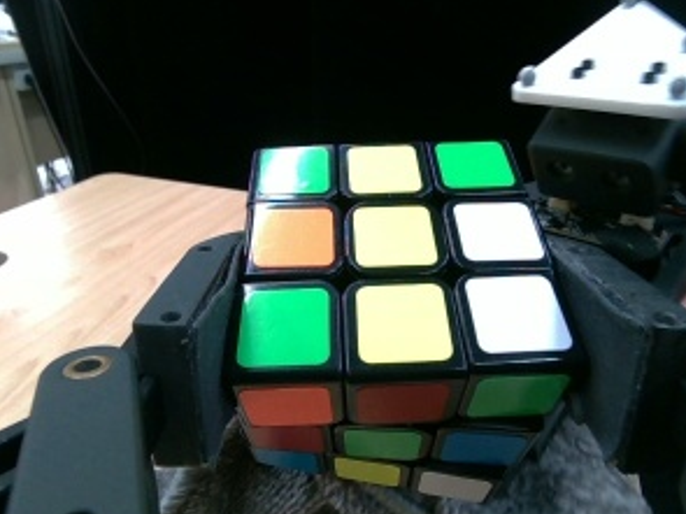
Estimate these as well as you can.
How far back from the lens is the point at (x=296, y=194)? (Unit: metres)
About 0.104 m
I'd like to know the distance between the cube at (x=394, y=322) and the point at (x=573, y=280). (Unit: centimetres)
About 3.0 cm
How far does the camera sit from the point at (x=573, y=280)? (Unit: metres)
About 0.082 m
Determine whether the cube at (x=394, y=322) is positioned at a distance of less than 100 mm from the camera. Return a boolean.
True
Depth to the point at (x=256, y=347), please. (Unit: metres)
About 0.085 m
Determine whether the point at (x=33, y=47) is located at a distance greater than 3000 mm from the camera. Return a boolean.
False
